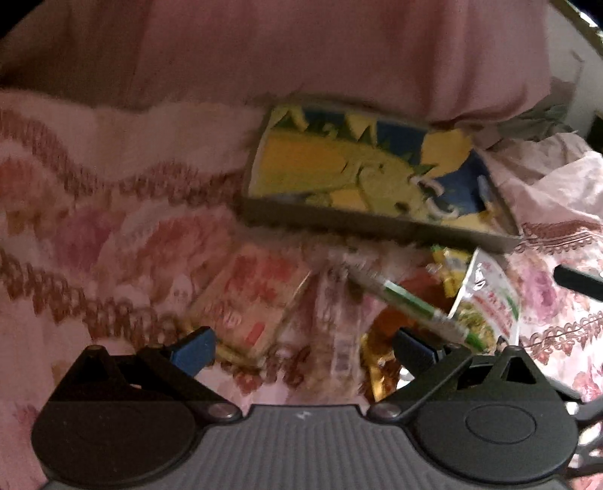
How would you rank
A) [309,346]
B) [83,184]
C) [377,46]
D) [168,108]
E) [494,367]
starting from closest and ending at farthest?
1. [494,367]
2. [309,346]
3. [83,184]
4. [168,108]
5. [377,46]

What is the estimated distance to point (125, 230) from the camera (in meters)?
0.257

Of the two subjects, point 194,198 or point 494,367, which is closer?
point 494,367

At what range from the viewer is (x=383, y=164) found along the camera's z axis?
1.244 feet

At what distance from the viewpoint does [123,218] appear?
0.260 m

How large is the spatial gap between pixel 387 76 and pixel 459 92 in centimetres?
15.1

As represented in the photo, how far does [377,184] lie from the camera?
0.347 metres

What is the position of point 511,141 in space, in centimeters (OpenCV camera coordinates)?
(49.5, -29.1, 48.9)

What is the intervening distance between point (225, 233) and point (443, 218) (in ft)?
0.873

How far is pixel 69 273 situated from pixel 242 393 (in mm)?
220

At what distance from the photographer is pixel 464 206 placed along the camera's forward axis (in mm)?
350

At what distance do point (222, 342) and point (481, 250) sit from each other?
290 millimetres

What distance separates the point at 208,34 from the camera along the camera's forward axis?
0.388 meters

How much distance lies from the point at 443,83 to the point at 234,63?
414 millimetres

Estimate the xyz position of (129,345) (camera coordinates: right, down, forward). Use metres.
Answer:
(-0.148, 0.070, 0.195)

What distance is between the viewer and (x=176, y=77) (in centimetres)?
44.2

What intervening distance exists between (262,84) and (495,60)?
1.571ft

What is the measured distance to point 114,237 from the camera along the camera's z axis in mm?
253

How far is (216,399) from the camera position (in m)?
0.066

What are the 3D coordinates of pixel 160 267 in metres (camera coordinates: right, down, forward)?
(-0.138, 0.005, 0.243)

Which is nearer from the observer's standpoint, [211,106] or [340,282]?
[340,282]

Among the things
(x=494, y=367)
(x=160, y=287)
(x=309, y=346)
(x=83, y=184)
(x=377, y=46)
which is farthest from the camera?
(x=377, y=46)

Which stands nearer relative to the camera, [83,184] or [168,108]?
[83,184]
